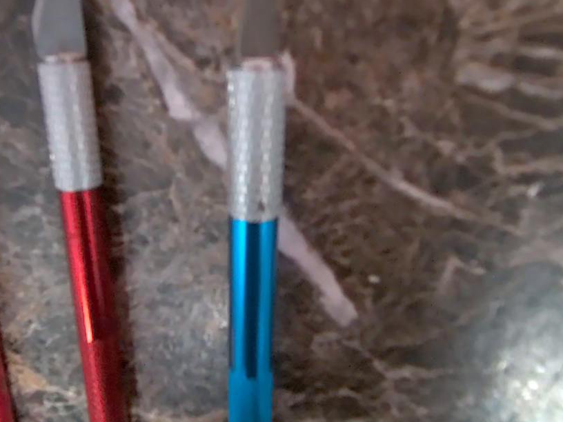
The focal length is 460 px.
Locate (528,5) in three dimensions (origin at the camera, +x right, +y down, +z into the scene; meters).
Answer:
(0.033, -0.026, 0.065)

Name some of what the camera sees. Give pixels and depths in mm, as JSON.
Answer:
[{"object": "bare-bladed blue-handled metal knife", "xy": [251, 298], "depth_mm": 77}]

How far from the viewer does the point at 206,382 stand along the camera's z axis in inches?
3.67

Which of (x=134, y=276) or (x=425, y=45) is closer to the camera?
(x=425, y=45)

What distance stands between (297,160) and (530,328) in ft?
0.148

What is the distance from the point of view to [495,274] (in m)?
0.076

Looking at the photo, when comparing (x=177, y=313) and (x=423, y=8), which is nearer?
(x=423, y=8)

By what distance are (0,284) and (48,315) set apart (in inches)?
0.49

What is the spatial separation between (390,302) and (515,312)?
19mm

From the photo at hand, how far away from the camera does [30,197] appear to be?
0.088 meters

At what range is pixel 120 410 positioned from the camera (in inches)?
3.76

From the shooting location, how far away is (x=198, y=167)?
8.0 cm

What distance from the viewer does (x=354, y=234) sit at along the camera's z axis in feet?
0.257

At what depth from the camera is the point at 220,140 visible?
0.254 feet

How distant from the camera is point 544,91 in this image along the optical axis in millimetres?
67

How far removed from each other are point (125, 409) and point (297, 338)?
4.3cm

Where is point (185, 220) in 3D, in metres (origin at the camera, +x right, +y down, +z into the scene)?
(-0.018, 0.002, 0.083)
